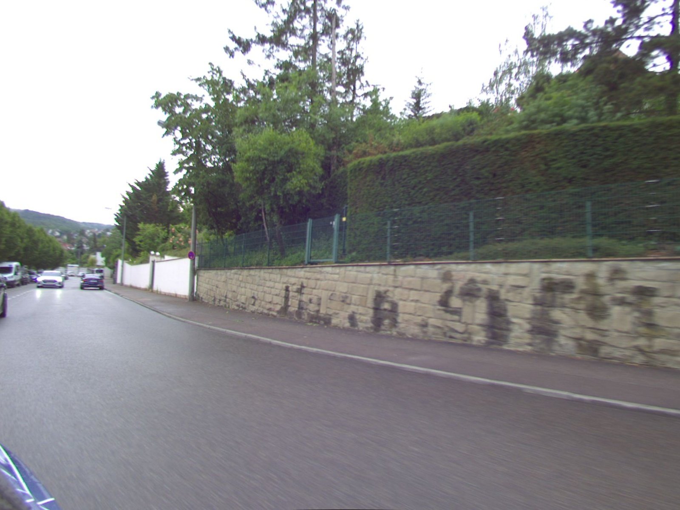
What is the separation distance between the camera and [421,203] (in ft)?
34.0

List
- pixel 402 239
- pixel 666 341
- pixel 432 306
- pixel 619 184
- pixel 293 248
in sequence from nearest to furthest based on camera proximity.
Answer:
1. pixel 666 341
2. pixel 619 184
3. pixel 432 306
4. pixel 402 239
5. pixel 293 248

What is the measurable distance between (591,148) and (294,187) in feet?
26.6

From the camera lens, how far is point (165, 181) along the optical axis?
52.6m

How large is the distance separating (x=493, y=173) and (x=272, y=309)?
8.09 metres

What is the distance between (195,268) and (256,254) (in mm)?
5625

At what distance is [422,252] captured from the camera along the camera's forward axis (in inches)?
406

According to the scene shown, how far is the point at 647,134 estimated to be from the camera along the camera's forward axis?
7494 mm

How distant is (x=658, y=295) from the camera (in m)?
6.85

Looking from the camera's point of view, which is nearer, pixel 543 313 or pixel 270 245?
pixel 543 313

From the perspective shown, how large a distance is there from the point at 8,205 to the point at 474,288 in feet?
161

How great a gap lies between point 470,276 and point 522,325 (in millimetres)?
1370

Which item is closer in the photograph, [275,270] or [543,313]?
[543,313]

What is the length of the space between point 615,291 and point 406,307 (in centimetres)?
415

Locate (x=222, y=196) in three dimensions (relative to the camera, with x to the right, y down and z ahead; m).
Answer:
(-5.49, -2.63, 19.92)

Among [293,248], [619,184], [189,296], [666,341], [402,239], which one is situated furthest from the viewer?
[189,296]

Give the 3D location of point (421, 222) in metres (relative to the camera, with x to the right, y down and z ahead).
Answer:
(1.99, -0.77, 10.31)

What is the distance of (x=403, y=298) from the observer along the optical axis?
32.5 ft

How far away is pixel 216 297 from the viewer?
61.6ft

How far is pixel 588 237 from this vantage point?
7997 mm

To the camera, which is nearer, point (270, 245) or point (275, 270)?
point (275, 270)

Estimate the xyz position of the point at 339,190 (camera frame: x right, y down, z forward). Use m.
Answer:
(-0.01, -2.27, 15.33)

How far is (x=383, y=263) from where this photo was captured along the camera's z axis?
10.4m
